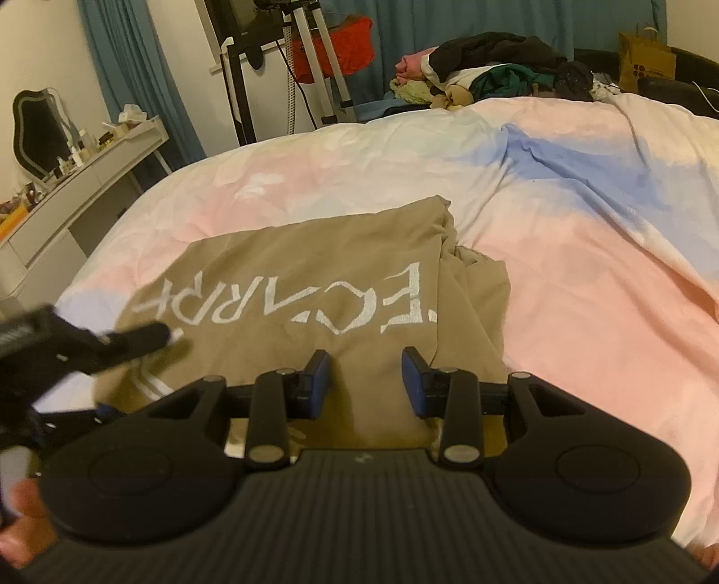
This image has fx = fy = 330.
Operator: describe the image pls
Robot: A black gripper faces a tan garment with white lettering lying on a pastel-colored bed, with a white vanity, blue curtains and a pile of clothes behind it.
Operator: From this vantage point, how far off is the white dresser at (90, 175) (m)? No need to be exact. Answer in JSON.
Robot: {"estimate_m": 0.97}
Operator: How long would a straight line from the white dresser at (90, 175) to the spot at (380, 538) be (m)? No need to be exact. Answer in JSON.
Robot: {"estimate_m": 1.54}
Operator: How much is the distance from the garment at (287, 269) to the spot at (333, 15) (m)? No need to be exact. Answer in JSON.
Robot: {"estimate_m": 1.41}
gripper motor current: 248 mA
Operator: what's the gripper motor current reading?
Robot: The gripper motor current is 248 mA.
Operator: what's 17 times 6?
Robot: It's 102.
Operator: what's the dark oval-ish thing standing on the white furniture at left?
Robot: It looks like a vanity mirror.
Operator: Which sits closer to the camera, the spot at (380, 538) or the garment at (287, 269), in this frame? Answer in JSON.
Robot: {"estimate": "spot at (380, 538)"}
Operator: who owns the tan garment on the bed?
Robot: Can't tell who owns it from the photo.
